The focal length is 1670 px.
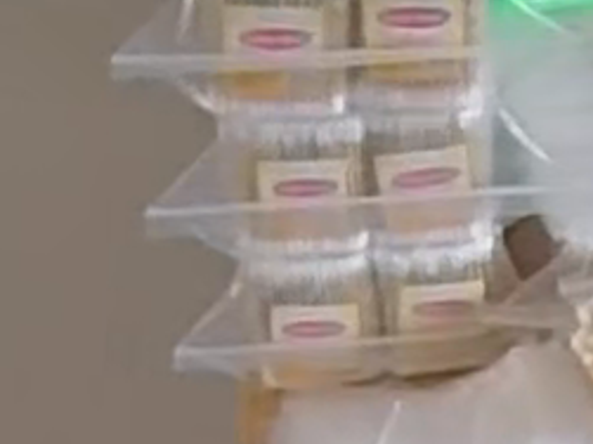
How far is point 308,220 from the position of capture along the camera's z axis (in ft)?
2.396

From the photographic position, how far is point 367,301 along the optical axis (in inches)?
29.81

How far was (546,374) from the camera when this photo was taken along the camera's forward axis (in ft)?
2.383

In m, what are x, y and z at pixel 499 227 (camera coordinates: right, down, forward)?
(0.091, 0.003, 0.746)

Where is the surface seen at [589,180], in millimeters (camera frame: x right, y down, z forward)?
(135, -19, 767)

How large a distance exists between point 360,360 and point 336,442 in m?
0.069

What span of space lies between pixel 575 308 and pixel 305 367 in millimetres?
130

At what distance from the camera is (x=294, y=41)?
67.3 centimetres

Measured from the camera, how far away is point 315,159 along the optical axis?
71.5 centimetres

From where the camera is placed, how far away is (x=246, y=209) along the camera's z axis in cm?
72.7

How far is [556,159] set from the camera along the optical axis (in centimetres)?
77.7

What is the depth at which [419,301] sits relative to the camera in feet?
2.483

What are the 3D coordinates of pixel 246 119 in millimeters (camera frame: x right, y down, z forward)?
(-20, -43, 709)

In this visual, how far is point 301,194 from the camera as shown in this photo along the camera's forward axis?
721 mm
